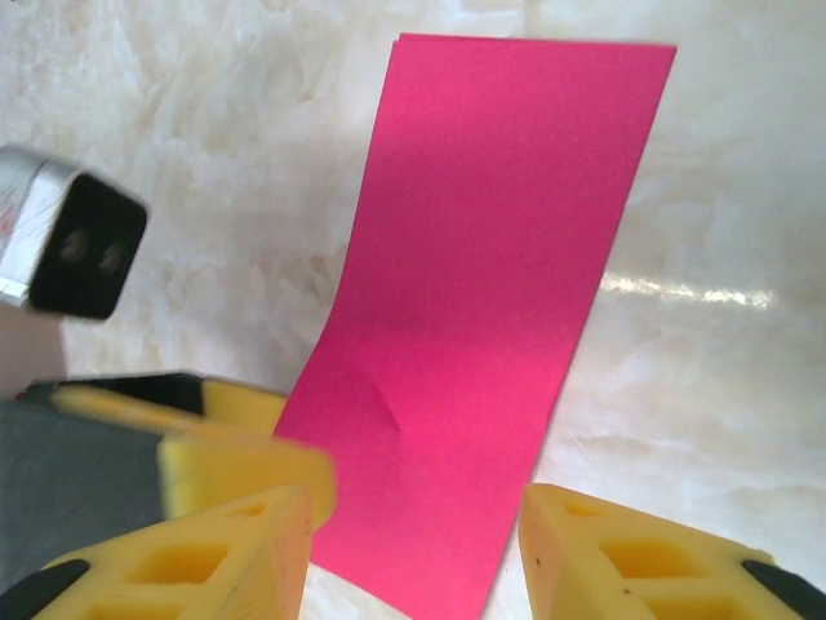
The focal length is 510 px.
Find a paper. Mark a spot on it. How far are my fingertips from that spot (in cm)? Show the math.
Where the fingertips would meet: at (416, 507), depth ≈ 9.3 cm
Paper: at (509, 142), depth ≈ 15.3 cm
Forward = object depth − fingertip depth = 15.3 − 9.3 = 6.0 cm
Right of the fingertips ≈ 2.8 cm
Down from the fingertips ≈ -8.8 cm
Straight-line distance = √(forward² + right² + down²) = √(6.0² + 2.8² + (-8.8)²) = 11.0 cm
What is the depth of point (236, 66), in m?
0.237
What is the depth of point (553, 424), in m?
0.149
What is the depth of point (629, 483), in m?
0.136
